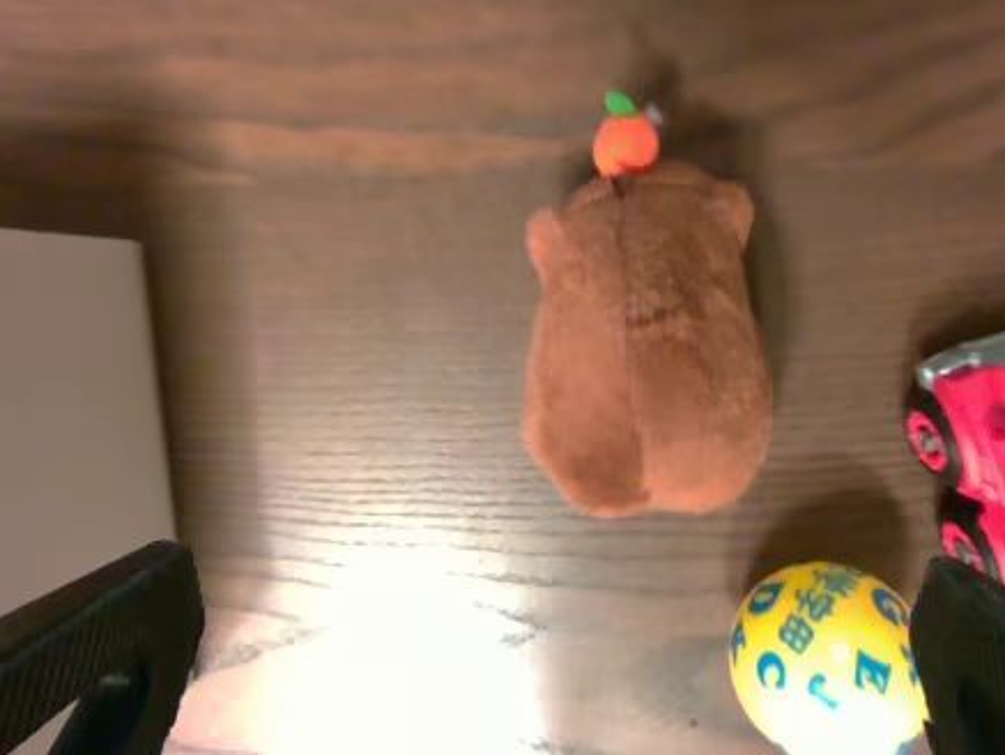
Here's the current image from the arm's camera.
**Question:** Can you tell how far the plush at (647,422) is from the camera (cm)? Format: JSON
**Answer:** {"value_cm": 21.8}

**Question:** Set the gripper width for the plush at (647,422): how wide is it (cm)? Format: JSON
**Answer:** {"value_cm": 7.1}

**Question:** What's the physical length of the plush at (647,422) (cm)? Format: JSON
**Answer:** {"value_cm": 10.6}

